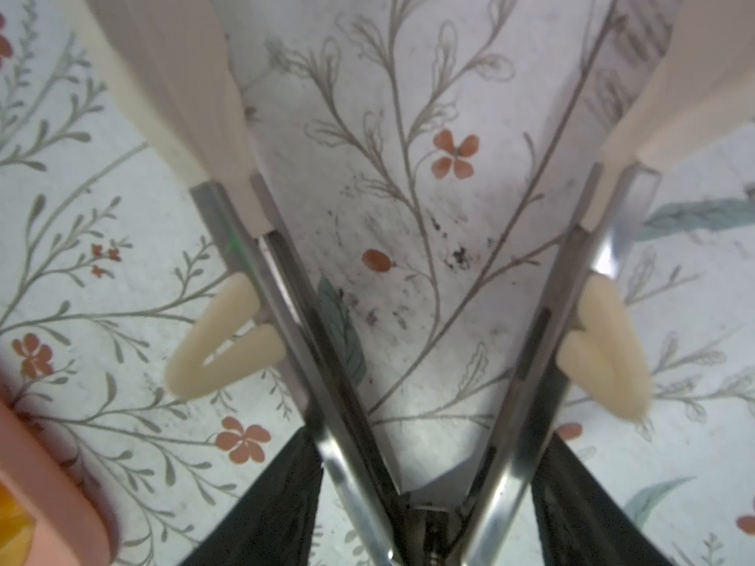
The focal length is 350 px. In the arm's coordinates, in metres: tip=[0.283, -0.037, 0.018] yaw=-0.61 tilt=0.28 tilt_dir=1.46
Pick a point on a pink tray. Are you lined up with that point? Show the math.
Pink tray: pixel (70, 541)
Going straight down, the gripper lands at: (427, 419)
Gap right in the picture ≈ -0.118 m
Gap up in the picture ≈ -0.044 m
Picture right, in the arm's axes = (cos(yaw), sin(yaw)) = (cos(-0.61), sin(-0.61)) = (0.820, -0.573)
Picture up, in the arm's axes = (-sin(yaw), cos(yaw)) = (0.573, 0.820)
Move = gap right × picture right + gap up × picture up = -0.118 × (0.820, -0.573) + (-0.044) × (0.573, 0.820) = (-0.122, 0.032) m
Target = tip + move = (0.283, -0.037) + (-0.122, 0.032) = (0.161, -0.005) m
Length of the move = √((-0.122)² + 0.032²) = 0.126 m
Lined up (within 0.02 m)? 0.126 ≥ 0.02, so no
